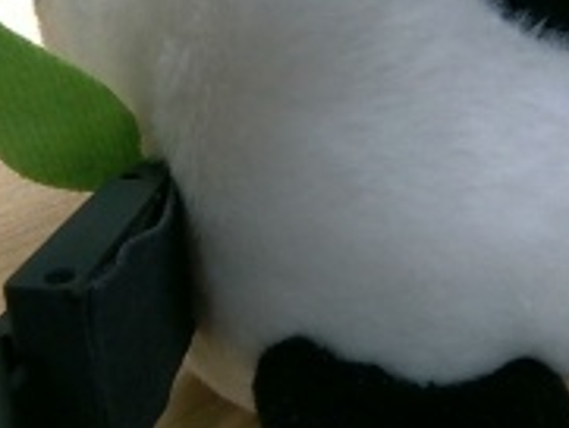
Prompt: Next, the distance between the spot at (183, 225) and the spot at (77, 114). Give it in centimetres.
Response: 2.2

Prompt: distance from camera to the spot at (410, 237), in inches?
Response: 3.2

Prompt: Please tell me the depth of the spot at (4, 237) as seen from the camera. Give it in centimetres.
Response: 14.5

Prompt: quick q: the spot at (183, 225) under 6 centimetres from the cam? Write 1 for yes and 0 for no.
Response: 0

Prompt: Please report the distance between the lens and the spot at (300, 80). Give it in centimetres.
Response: 8.3

